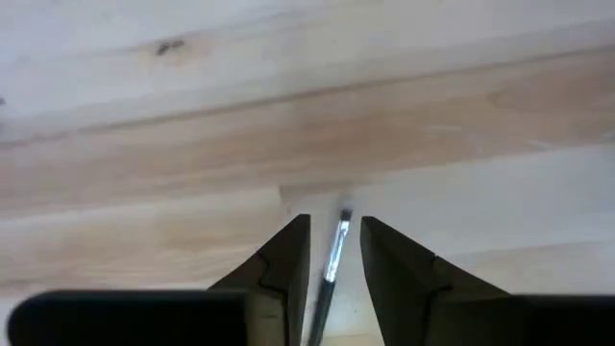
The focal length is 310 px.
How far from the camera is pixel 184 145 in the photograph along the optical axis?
0.410 ft

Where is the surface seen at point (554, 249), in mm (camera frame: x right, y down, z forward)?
(109, 33, 137)

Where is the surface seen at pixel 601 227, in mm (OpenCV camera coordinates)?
(125, 22, 132)

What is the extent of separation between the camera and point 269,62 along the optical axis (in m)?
0.11

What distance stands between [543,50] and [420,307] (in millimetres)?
101

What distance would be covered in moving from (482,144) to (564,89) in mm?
32

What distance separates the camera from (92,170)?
13.1 cm

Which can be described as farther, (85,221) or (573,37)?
(85,221)

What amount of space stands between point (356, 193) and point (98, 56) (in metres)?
0.11

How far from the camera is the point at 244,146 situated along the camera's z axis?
124mm

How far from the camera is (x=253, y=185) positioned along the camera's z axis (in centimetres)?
13.0

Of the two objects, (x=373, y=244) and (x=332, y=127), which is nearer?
(x=373, y=244)

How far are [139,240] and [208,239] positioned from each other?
0.105 ft

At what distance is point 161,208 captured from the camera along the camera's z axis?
0.14 meters

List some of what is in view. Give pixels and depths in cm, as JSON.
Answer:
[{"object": "thin dark paintbrush", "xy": [336, 244], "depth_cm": 14.0}]

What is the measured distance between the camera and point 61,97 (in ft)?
0.39

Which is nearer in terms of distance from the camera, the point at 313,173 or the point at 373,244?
the point at 373,244

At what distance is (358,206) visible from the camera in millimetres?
132
